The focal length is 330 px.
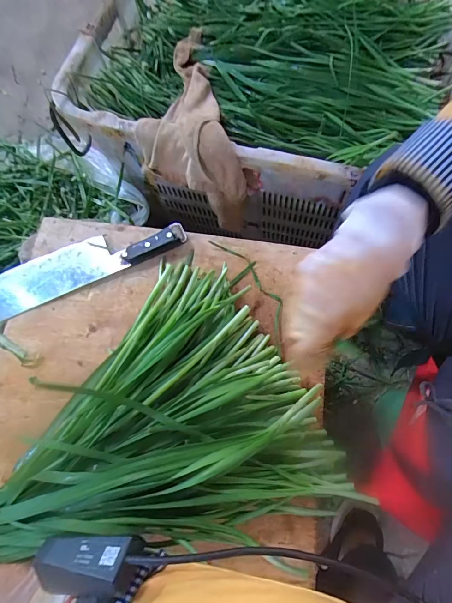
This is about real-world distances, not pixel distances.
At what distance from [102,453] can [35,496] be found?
56 mm

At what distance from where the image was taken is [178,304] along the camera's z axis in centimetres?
41.4

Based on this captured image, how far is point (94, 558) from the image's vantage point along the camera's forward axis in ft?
0.743

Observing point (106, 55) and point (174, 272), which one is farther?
point (106, 55)

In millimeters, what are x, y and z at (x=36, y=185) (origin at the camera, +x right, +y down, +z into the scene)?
(-370, -227, 729)

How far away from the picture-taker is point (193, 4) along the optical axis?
0.676m

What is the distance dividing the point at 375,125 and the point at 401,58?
5.83 inches

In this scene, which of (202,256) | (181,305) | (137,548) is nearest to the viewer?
(137,548)

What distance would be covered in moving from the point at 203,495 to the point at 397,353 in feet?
2.012

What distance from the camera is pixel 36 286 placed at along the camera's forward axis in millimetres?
472

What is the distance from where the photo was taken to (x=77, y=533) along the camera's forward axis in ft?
0.918

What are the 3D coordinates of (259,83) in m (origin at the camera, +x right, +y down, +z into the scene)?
(0.069, -0.398, 0.621)

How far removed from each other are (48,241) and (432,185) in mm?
472

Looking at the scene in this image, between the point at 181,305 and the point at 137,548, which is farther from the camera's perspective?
the point at 181,305

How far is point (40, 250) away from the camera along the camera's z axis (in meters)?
0.486

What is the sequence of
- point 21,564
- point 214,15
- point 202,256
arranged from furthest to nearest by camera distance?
1. point 214,15
2. point 202,256
3. point 21,564

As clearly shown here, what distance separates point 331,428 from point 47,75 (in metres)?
1.301

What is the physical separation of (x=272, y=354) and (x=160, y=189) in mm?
493

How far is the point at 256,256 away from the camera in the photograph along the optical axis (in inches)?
18.21

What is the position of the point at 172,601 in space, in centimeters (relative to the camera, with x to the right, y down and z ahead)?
(-3.3, 19.5, 20.9)

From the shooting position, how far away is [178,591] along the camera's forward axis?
217 millimetres

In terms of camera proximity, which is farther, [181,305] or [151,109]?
[151,109]

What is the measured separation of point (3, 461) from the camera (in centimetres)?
40.0
